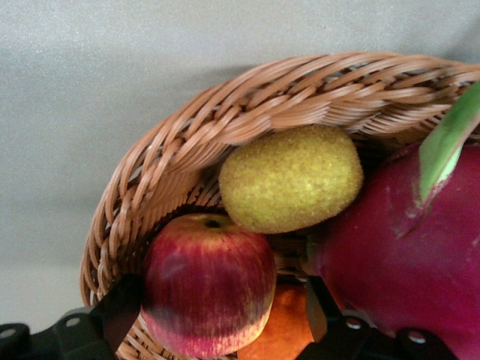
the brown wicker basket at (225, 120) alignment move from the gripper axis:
Right: 0.4 cm / up: 9.0 cm.
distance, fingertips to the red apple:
4.4 cm.
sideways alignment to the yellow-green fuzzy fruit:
Right: 3.0 cm.
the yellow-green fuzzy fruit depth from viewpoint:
11.4 cm.
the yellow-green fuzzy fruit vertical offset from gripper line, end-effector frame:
Up: 6.8 cm.
